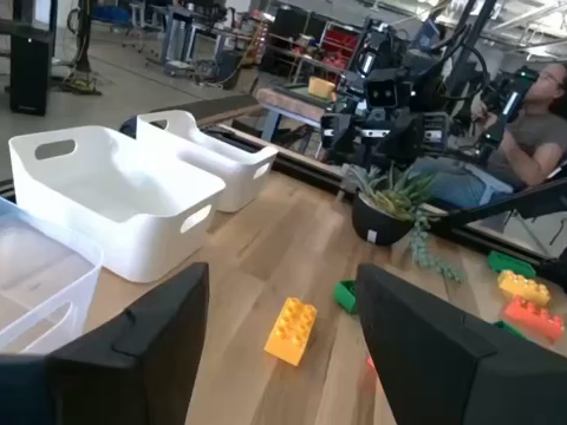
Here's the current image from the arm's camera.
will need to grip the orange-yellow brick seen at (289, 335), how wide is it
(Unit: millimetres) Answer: 30 millimetres
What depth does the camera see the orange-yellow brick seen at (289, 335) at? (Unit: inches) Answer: 12.9 inches
